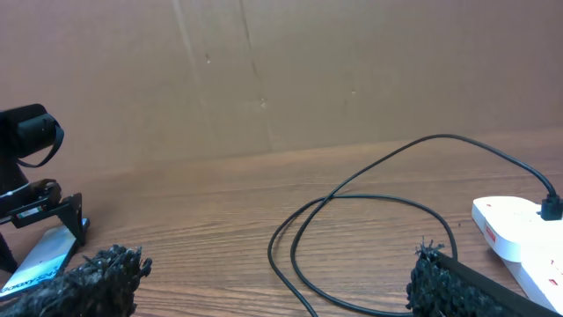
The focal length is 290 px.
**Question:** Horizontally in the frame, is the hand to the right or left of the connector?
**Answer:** left

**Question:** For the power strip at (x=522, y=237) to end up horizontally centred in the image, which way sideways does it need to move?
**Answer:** left

